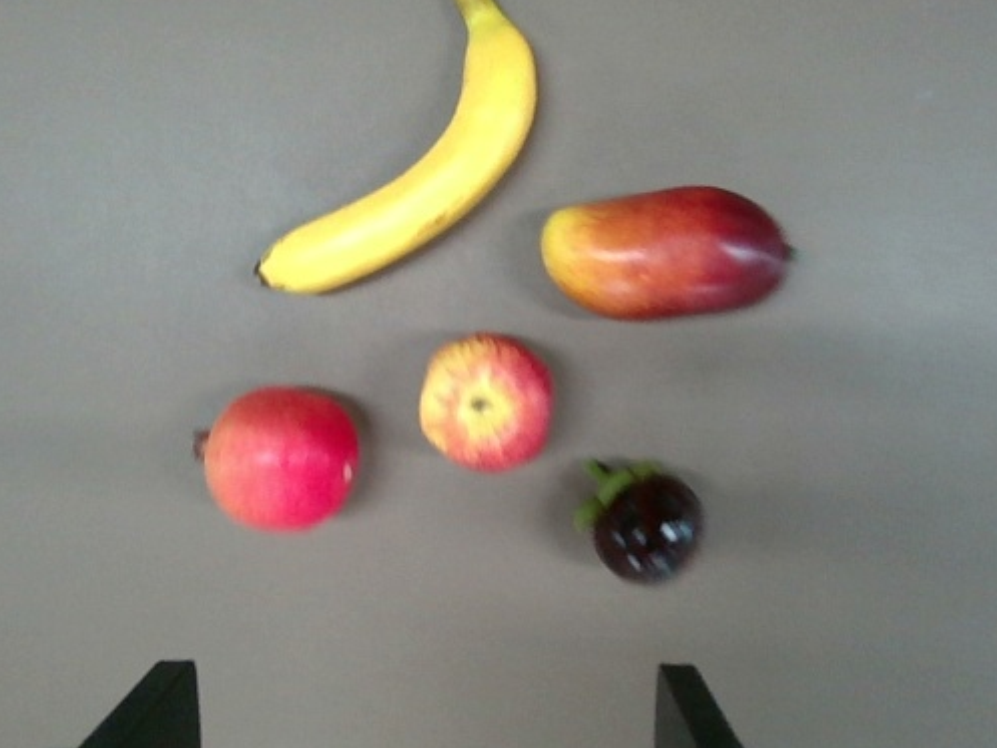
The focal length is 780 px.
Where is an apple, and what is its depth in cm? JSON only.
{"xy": [486, 404], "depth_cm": 37.9}
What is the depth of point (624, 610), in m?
0.458
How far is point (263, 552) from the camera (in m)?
0.466
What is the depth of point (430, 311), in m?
0.438
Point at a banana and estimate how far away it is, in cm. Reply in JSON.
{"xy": [422, 175], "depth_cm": 39.0}
